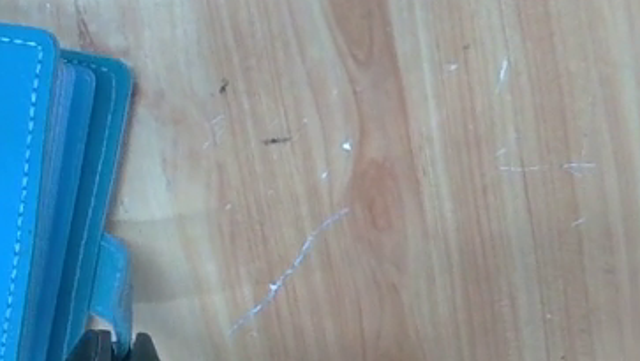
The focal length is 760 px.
1. i need the depth for point (307, 152)
(in centimetres)
19.4 centimeters.
2. Find the distance between point (605, 187) and the camera. (in centimetres)
20.4 centimeters.
3. What is the distance between the camera and point (392, 203), in centimetres?
19.8 centimeters.
4. Distance of point (637, 338) from the lens, in centimetres?
20.8 centimeters.
